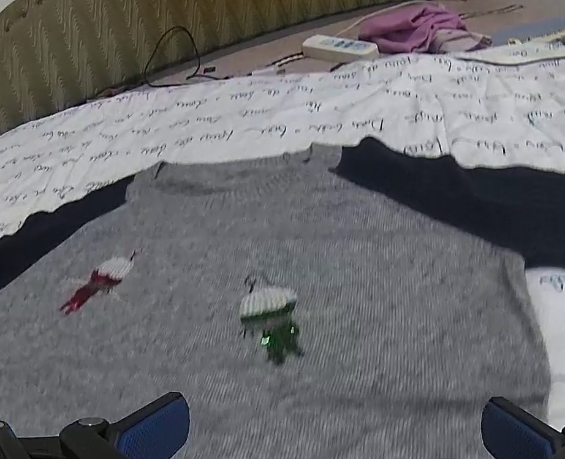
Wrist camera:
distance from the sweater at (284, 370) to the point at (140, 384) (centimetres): 8
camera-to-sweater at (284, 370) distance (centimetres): 22
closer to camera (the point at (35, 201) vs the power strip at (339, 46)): point at (35, 201)
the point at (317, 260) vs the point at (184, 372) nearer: point at (184, 372)
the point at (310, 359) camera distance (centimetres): 22
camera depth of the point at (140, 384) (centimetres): 23
